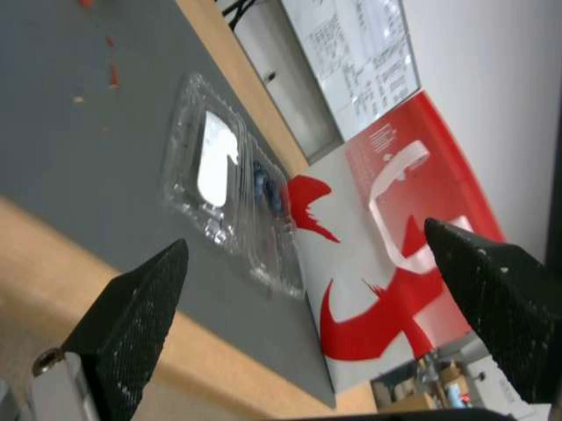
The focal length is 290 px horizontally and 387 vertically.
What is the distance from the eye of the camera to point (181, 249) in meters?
0.114

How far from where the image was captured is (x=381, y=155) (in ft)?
1.549

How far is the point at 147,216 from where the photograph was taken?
0.242 meters

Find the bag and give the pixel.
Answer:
[380, 233]

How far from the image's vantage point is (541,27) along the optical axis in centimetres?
223.7

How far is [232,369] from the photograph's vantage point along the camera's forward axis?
26.6 cm

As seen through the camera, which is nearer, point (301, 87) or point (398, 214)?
point (398, 214)

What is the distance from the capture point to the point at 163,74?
13.58 inches

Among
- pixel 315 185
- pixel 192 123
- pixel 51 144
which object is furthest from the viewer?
pixel 315 185

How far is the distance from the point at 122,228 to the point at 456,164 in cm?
41.7

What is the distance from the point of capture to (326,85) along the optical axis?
2.892 meters

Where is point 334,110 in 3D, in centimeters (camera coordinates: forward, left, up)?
(309.2, -58.2, 83.9)

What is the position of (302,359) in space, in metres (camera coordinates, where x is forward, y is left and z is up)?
(0.399, -0.030, -0.153)

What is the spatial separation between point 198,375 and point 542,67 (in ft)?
10.914

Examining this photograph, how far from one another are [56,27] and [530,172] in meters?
3.978

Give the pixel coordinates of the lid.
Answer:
[214,158]

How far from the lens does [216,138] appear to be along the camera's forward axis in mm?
387

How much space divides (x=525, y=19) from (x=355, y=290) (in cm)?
281.6
